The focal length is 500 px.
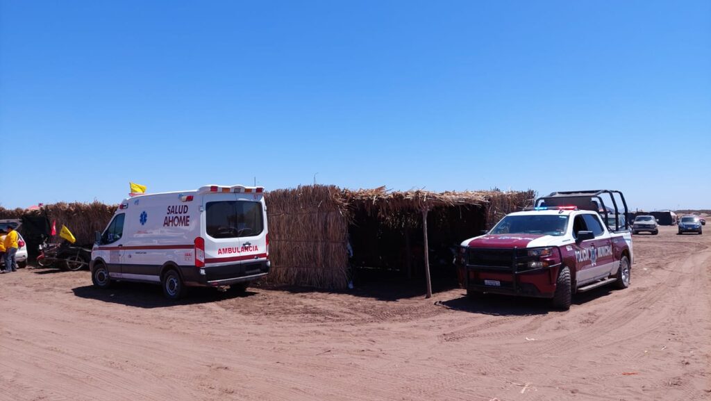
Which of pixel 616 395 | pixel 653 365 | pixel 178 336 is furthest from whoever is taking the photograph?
pixel 178 336

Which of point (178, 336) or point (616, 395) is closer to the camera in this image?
point (616, 395)

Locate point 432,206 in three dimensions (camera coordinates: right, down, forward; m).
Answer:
(1.83, 0.13, 11.74)

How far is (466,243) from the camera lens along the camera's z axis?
33.4 feet

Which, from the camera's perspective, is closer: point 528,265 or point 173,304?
point 528,265

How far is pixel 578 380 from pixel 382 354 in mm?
2441

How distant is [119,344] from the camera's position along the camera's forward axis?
24.3ft

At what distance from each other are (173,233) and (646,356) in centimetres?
912

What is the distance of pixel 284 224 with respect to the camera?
13.2m

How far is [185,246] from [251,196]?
186 cm

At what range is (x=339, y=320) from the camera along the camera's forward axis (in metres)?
9.09

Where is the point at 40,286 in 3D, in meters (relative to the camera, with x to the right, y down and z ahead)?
(-8.96, 2.45, 14.12)

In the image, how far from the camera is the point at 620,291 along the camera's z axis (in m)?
11.4

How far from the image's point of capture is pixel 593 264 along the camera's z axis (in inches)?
404

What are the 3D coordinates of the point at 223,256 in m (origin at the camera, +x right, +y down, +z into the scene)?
(-2.84, 1.20, 10.73)

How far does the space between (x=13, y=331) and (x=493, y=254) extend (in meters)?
8.61

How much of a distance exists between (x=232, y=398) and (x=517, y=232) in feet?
23.8

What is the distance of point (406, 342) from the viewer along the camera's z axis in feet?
24.0

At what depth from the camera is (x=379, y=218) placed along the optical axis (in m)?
15.8

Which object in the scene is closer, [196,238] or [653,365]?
[653,365]

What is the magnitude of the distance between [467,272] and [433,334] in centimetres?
258

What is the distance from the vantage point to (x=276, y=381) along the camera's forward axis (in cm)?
562

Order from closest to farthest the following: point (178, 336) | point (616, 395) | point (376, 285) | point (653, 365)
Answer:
point (616, 395) → point (653, 365) → point (178, 336) → point (376, 285)
